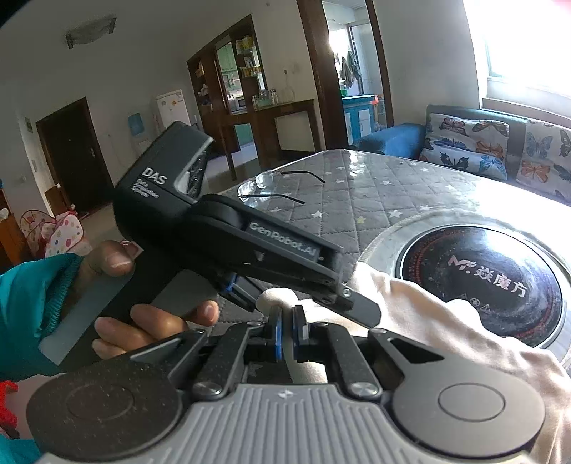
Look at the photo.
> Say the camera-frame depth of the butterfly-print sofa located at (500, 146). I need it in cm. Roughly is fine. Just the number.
117
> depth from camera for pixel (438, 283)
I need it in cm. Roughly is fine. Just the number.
27
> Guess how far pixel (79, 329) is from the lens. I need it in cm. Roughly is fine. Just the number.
12
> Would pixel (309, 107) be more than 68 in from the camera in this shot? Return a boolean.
true
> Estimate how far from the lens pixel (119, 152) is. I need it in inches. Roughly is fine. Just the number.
149
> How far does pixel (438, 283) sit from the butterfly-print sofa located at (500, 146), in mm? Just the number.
1627
